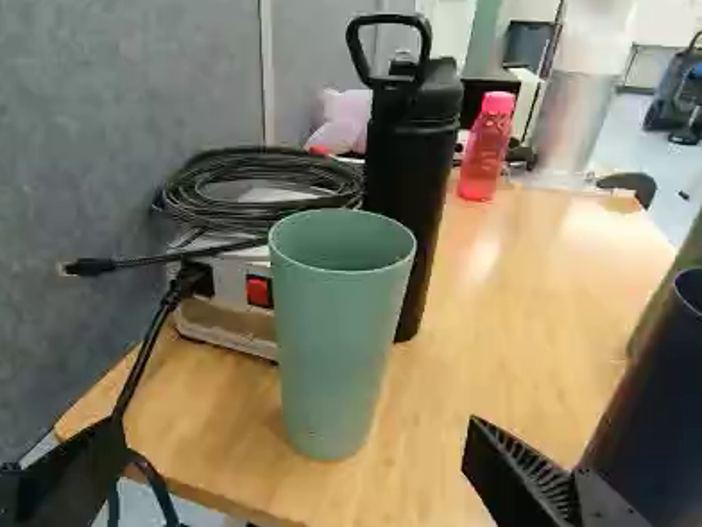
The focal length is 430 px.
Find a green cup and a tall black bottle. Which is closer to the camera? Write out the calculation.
Green cup: at (335, 348), depth ≈ 25.5 cm
Tall black bottle: at (410, 205), depth ≈ 35.9 cm
Comparison: 25.5 < 35.9
Closer: green cup
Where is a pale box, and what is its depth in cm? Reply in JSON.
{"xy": [233, 323], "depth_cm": 40.9}
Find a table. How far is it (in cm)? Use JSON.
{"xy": [532, 278], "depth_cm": 56.0}
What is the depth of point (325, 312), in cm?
24.0
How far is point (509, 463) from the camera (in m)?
0.15
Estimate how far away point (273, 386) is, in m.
0.39
